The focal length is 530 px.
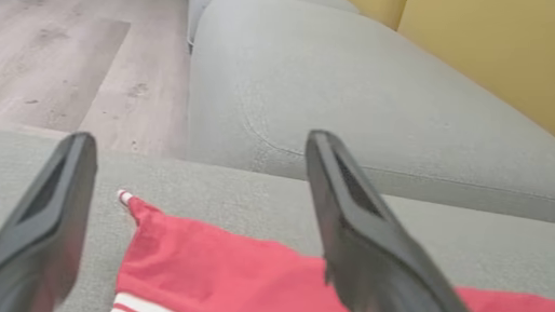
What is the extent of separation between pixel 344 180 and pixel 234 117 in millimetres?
619

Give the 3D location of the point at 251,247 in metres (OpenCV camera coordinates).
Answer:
(-0.016, 0.051, 0.305)

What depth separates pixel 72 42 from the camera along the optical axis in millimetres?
1827

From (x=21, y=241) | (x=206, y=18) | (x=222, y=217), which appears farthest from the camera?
(x=206, y=18)

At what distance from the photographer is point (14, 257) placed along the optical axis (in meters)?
0.071

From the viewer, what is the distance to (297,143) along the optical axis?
2.083 ft

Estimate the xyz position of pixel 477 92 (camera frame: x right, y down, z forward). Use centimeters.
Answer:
(36.2, -11.9, 102.0)

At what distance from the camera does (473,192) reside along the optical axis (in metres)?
0.672

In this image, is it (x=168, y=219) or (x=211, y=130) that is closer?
(x=168, y=219)

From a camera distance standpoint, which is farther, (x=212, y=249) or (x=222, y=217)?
(x=222, y=217)

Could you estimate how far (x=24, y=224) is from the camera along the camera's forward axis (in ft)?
0.255

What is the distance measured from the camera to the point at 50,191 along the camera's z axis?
3.35 inches

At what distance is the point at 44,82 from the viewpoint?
1436mm

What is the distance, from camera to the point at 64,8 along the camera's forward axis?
2.223 metres

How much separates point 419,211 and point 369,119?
0.260 metres

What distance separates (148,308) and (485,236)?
303 mm

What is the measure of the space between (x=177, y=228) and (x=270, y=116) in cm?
41.2

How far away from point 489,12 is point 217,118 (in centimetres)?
78.5

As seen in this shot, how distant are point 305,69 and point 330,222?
767 mm

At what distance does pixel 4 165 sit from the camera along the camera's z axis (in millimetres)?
369

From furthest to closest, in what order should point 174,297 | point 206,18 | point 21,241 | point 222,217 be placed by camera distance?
1. point 206,18
2. point 222,217
3. point 174,297
4. point 21,241

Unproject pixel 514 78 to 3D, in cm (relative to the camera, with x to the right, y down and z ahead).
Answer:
(46.6, -15.7, 111.0)
